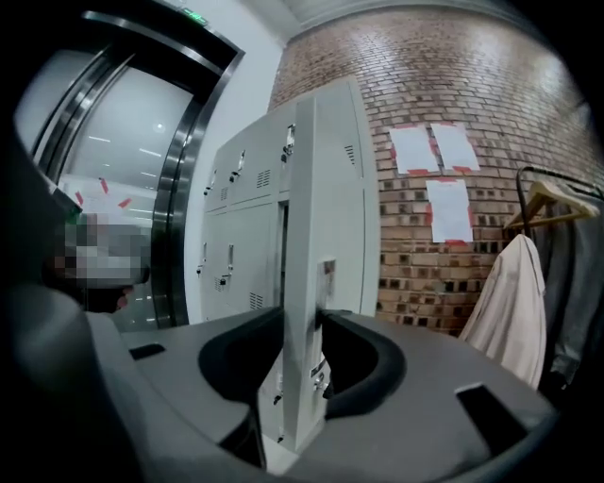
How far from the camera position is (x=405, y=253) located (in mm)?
579

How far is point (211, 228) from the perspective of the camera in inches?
26.77

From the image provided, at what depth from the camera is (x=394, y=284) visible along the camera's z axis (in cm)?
59.4

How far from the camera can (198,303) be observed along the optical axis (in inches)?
28.53

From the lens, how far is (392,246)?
61.3cm

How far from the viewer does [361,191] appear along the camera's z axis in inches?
11.73

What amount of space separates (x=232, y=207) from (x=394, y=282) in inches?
32.39

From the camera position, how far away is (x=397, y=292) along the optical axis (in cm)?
58.1

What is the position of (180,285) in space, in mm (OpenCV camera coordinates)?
(-699, 266, 646)

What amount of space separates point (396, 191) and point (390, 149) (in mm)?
252

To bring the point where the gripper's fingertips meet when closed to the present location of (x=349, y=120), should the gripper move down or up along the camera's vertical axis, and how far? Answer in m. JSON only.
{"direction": "up", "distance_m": 0.370}

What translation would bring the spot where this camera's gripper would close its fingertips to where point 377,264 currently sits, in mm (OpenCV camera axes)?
(169, 2, 178)

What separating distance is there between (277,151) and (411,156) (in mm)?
668

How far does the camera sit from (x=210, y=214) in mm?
705

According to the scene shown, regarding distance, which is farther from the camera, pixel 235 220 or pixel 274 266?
pixel 235 220

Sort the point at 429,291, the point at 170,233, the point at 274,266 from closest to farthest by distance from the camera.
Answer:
the point at 274,266 → the point at 429,291 → the point at 170,233

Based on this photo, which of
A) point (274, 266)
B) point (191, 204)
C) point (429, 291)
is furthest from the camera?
point (191, 204)

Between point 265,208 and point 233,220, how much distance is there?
0.662ft

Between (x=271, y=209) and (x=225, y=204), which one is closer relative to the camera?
(x=271, y=209)

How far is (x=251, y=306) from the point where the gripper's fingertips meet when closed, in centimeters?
45.2

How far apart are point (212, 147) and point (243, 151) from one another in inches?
17.82

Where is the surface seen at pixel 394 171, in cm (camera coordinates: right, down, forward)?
(47.1, -34.8, 61.5)

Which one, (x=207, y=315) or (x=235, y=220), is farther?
(x=207, y=315)

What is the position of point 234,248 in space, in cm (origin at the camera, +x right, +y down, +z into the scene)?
(-27.9, 3.9, 54.8)

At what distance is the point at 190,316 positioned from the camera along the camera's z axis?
0.668 metres

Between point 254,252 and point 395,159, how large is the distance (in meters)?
0.811

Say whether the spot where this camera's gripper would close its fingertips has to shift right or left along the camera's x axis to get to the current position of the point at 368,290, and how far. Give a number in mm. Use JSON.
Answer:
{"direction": "right", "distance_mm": 152}
